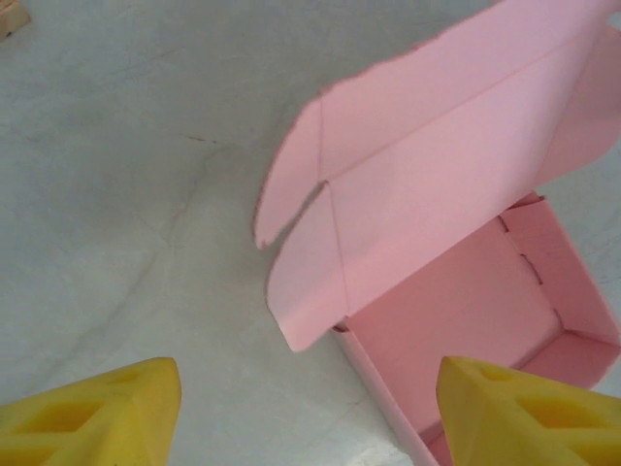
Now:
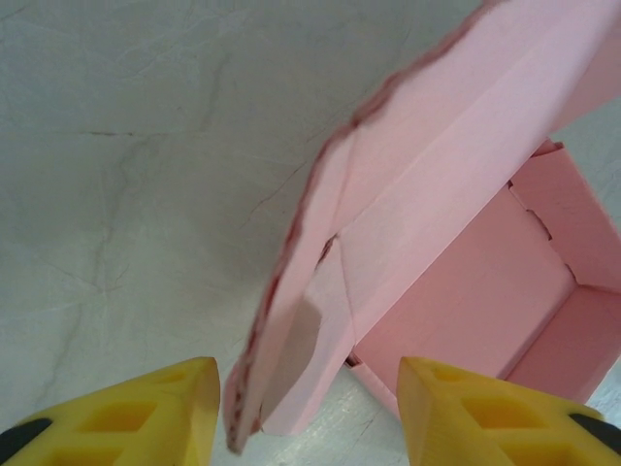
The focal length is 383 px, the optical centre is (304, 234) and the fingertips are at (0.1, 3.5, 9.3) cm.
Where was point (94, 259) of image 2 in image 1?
[171, 223]
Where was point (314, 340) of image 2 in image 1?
[305, 261]
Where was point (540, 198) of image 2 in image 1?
[530, 243]
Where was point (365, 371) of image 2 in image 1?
[356, 345]
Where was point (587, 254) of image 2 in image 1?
[570, 299]
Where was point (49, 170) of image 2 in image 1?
[156, 157]
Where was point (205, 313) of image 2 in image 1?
[239, 279]
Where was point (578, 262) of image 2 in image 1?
[565, 308]
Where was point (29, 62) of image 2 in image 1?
[161, 87]
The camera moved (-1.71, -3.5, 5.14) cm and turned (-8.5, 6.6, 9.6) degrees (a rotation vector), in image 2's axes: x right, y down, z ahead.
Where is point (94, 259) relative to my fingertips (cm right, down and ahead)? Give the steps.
Match in image 1: (171, 223)
Lens distortion: small
Corrected for the turn = (171, 223) rotated by (8.5, -6.6, -9.6) degrees = (113, 191)
Parallax in y = 191 − 259 = -68 px
Pixels from centre = 191 − 234 = -43 px
Depth = (focal length × move down − pixels from centre × move ahead) / parallax = (383 × (-3.5) − (-43) × 5.14) / (-68) = (-1340.5 − (-221.02)) / (-68) = -1119.48 / (-68) = 16.5 cm
Right of the camera ≈ -9.2 cm
Down from the camera ≈ 1.1 cm
Offset = (right, down, depth) − fingertips = (-9.2, 1.1, 16.5) − (0.1, 3.5, 9.3) = (-9.3, -2.4, 7.2) cm
Between the fingers? no
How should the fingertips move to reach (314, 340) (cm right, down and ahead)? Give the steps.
Match in image 1: (305, 261)
Lens distortion: small
Corrected for the turn = (305, 261) rotated by (8.5, -6.6, -9.6) degrees = (261, 207)
Parallax in y = 207 − 340 = -133 px
Pixels from centre = 207 − 234 = -27 px
Depth = (focal length × move down − pixels from centre × move ahead) / parallax = (383 × (-3.5) − (-27) × 5.14) / (-133) = (-1340.5 − (-138.78)) / (-133) = -1201.72 / (-133) = 9.0 cm
Right of the camera = (x − centre x) × depth / focal length = (314 − 304) × 9.0 / 383 = 0.2 cm
Down from the camera = (y − centre y) × depth / focal length = (340 − 234) × 9.0 / 383 = 2.5 cm
Offset = (right, down, depth) − fingertips = (0.2, 2.5, 9.0) − (0.1, 3.5, 9.3) = (0.1, -1.0, -0.3) cm
Between the fingers? maybe
